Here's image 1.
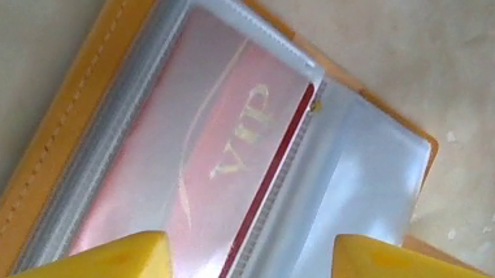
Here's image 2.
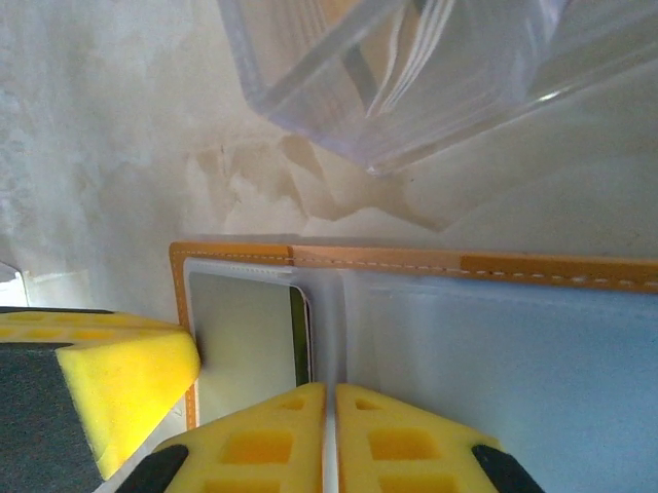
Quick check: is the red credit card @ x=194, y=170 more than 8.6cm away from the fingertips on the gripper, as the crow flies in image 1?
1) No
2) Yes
1) No

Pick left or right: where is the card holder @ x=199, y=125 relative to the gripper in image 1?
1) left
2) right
1) left

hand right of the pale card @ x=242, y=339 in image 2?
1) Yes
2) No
1) Yes

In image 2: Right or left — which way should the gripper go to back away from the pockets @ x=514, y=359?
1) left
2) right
1) left

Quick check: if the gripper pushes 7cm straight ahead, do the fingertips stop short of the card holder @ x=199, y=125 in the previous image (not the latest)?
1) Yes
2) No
2) No

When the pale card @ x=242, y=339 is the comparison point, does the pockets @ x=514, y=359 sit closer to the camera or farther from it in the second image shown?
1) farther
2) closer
2) closer

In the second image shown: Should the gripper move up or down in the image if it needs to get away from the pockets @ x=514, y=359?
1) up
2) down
2) down

